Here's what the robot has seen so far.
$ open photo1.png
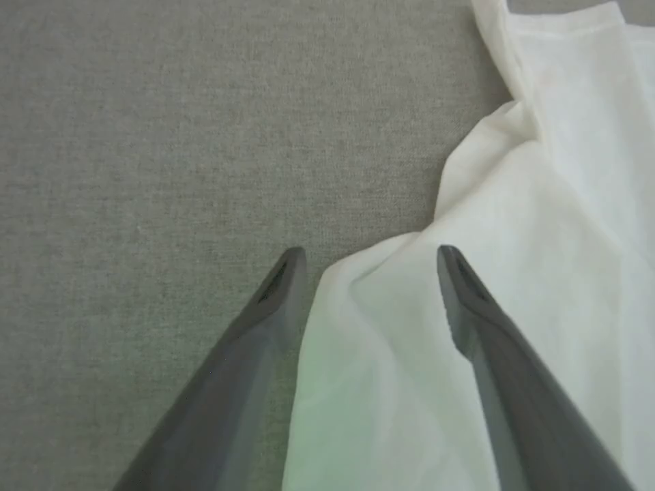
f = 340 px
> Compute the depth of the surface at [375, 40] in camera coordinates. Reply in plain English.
The surface at [375, 40] sits about 14.6 cm away.
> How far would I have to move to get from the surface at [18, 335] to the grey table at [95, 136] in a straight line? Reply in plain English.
Approximately 8.0 cm.
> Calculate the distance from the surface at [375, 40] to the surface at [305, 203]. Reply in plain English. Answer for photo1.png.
Roughly 8.4 cm.
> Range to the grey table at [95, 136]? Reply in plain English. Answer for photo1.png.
13.9 cm from the camera.
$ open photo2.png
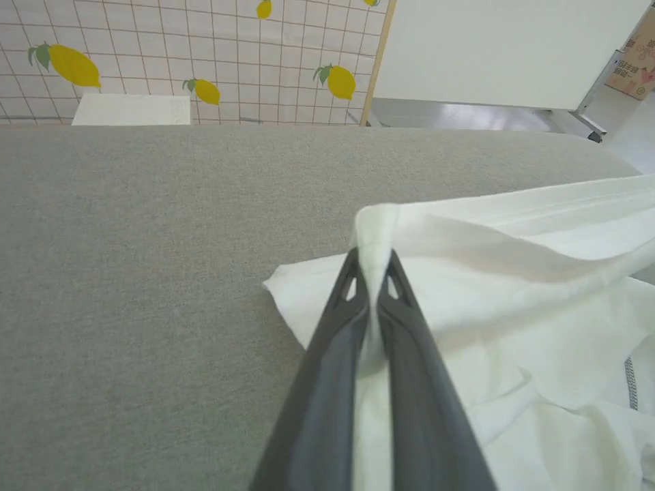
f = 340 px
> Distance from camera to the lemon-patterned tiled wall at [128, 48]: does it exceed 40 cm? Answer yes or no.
yes
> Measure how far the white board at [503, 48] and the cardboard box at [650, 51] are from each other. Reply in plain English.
Best guess: 177.3 cm.
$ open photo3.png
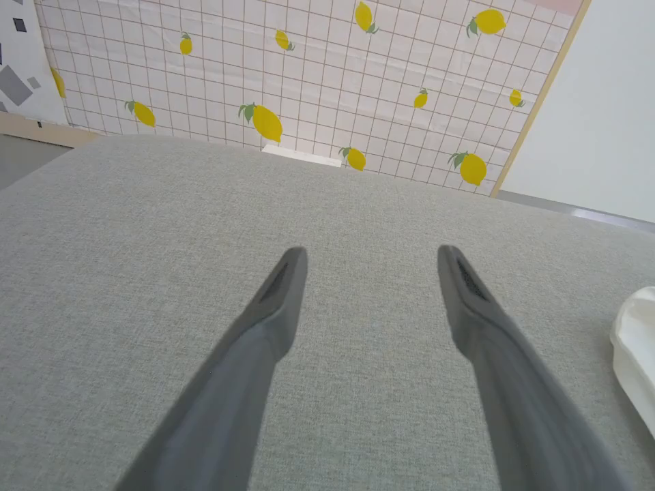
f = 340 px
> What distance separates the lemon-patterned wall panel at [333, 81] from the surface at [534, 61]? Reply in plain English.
Estimated: 48.8 cm.
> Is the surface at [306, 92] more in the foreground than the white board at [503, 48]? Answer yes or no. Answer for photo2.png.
yes
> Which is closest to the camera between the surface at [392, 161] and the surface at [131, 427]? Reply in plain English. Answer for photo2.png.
The surface at [131, 427] is nearer the lens.
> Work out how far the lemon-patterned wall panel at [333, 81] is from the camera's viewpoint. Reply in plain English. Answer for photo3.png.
I'd say 83.1 cm.
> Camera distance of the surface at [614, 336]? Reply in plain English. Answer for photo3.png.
Roughly 23.5 cm.
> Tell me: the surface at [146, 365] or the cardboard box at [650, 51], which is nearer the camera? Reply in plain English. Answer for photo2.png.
The surface at [146, 365] sits closer.
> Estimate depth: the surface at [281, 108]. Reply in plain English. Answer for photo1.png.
That's 14.0 cm.
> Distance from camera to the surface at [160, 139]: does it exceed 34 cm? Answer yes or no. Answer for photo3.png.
yes
